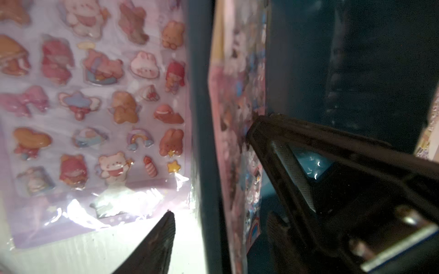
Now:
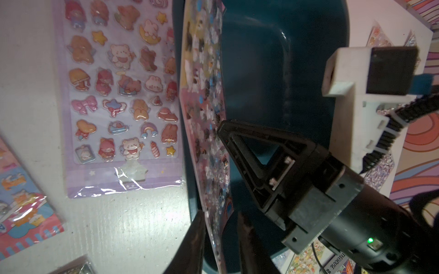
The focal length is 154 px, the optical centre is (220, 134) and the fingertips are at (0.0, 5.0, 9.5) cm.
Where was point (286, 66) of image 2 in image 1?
[336, 43]
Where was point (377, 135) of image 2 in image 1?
out of view
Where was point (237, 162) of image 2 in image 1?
[282, 191]
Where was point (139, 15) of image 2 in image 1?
out of view
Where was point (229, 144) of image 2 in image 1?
[268, 157]
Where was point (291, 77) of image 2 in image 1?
[343, 58]
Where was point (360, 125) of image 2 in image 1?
out of view
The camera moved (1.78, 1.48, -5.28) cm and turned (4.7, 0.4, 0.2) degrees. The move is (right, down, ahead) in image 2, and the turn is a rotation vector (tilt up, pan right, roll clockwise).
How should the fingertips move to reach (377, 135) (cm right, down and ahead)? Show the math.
Match in image 1: out of view, so can't triangulate
Estimated depth ≈ 11.0 cm
Right of the camera = (x - centre x) · depth / focal length = (377 - 220) · 11.0 / 154 = 11.2 cm
Down from the camera = (y - centre y) · depth / focal length = (135 - 134) · 11.0 / 154 = 0.1 cm
From the fingertips = (right, down, depth) - fingertips = (11.2, 0.1, 11.0) - (0.0, 5.0, 9.5) = (11.2, -4.9, 1.5) cm
Would closing now pinch that exact spot? no
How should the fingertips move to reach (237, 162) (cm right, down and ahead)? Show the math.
Match in image 1: (282, 191)
Lens distortion: small
Corrected for the turn = (282, 191) rotated by (-4.7, -0.4, -0.2) degrees = (283, 205)
Disparity in x = 283 - 237 = 46 px
Pixels from centre = 283 - 220 = 63 px
Depth = (focal length · move right - pixels from centre · move ahead) / disparity = (154 · 1.78 - 63 · (-5.28)) / 46 = (274.12 - (-332.64)) / 46 = 606.76 / 46 = 13.2 cm
Right of the camera ≈ 1.5 cm
Down from the camera ≈ 2.2 cm
From the fingertips = (right, down, depth) - fingertips = (1.5, 2.2, 13.2) - (0.0, 5.0, 9.5) = (1.5, -2.8, 3.7) cm
Would closing now pinch that exact spot? no
